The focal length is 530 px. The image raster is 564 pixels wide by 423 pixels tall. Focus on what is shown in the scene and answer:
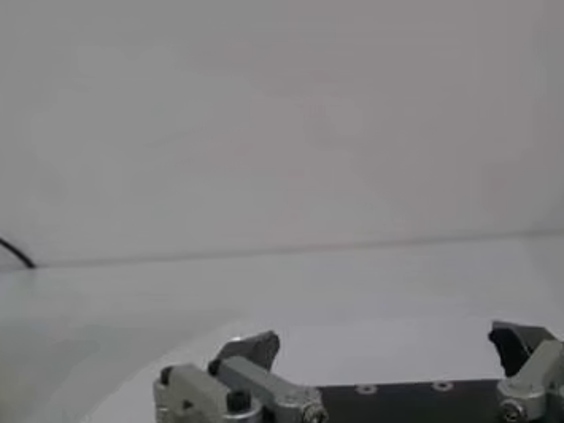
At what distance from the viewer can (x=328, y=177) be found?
615 mm

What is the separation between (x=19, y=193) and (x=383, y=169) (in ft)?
1.497

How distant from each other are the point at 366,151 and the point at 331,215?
0.088m

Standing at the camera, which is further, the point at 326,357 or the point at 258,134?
the point at 258,134

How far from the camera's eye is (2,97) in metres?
0.670

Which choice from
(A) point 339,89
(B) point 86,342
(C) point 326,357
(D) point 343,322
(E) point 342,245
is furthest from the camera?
(E) point 342,245

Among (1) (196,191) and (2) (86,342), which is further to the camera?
(1) (196,191)

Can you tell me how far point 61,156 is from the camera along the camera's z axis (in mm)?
679

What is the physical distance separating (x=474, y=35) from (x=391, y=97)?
10.8 cm

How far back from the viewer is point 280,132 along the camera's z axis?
24.04 inches

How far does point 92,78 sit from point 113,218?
0.558ft

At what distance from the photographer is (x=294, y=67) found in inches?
22.97

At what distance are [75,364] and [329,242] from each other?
0.305 meters

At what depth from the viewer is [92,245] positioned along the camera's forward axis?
710 millimetres

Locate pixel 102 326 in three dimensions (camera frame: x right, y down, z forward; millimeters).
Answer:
(-168, 110, 528)

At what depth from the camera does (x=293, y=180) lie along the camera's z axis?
62.6 cm

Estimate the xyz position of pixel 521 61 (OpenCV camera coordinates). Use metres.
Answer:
(0.255, -0.160, 0.528)

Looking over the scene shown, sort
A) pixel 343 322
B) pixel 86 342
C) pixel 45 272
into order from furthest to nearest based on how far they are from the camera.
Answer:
pixel 45 272, pixel 86 342, pixel 343 322

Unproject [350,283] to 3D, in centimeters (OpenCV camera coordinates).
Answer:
(7.1, 7.4, 53.1)

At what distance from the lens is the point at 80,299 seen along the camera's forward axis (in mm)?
604

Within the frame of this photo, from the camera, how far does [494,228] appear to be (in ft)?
1.939

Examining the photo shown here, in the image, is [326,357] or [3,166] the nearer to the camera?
[326,357]

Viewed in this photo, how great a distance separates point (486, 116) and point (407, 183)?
0.381ft
